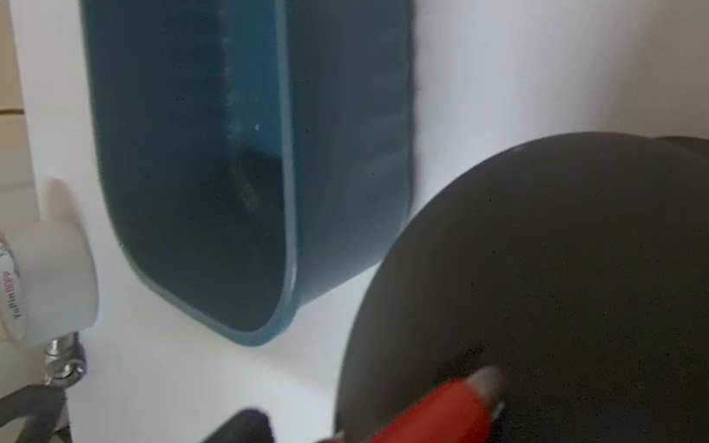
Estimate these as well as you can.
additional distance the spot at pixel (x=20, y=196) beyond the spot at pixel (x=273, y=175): 16.0 inches
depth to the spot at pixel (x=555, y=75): 7.7 inches
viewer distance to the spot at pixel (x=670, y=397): 3.4 inches
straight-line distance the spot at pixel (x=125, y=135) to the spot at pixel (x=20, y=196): 19.0 inches
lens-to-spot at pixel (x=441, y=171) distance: 10.0 inches
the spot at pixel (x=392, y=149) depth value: 9.3 inches
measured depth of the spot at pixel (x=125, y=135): 13.1 inches
